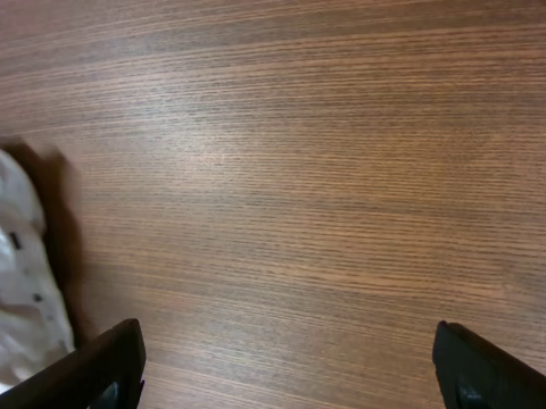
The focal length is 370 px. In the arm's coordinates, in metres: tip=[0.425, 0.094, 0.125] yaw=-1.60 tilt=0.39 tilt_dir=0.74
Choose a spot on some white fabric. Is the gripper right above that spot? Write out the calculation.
White fabric: pixel (2, 325)
Spot straight below the gripper: (359, 228)
Gap right in the image ≈ -0.248 m
Gap up in the image ≈ -0.079 m
Image right, in the arm's axes = (cos(yaw), sin(yaw)) = (cos(-1.60), sin(-1.60)) = (-0.029, -1.000)
Image up, in the arm's axes = (-sin(yaw), cos(yaw)) = (1.000, -0.029)
Move = gap right × image right + gap up × image up = -0.248 × (-0.029, -1.000) + (-0.079) × (1.000, -0.029) = (-0.072, 0.250) m
Target = tip + move = (0.425, 0.094) + (-0.072, 0.250) = (0.353, 0.344) m
Length of the move = √((-0.072)² + 0.250²) = 0.260 m
Lined up (within 0.02 m)? 0.260 ≥ 0.02, so no
